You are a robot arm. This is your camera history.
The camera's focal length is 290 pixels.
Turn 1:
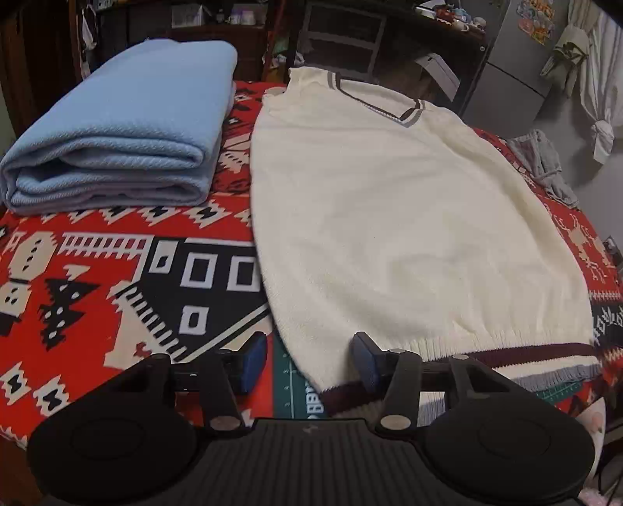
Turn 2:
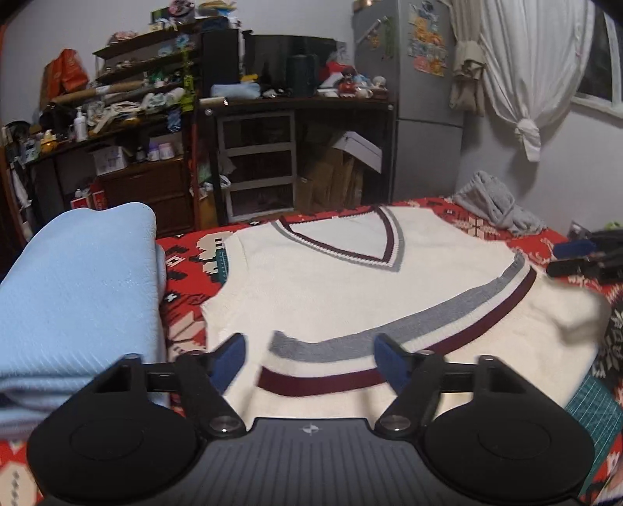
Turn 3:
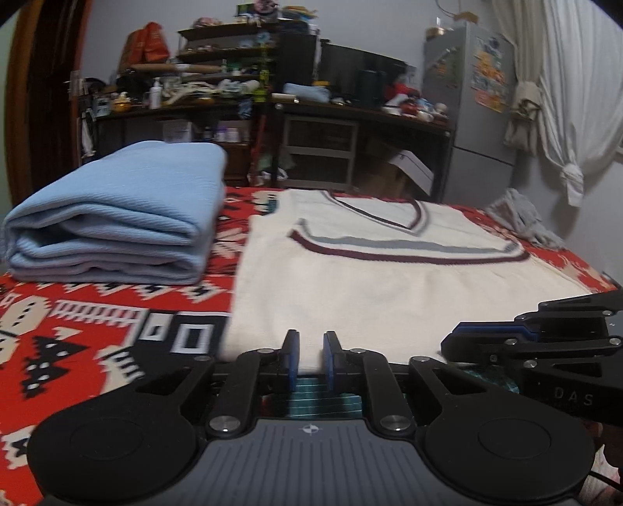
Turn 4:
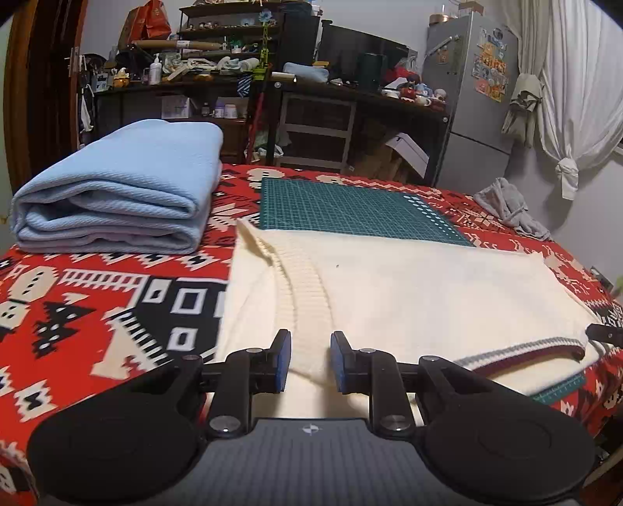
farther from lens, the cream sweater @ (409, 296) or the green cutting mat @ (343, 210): the green cutting mat
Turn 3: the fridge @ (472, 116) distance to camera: 125 cm
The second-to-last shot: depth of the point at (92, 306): 19 cm
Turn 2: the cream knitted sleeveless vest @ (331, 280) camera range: 31 cm
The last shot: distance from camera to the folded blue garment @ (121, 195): 21 cm
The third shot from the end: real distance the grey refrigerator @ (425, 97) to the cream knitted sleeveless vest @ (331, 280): 149 cm
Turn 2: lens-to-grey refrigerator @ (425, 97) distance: 129 cm
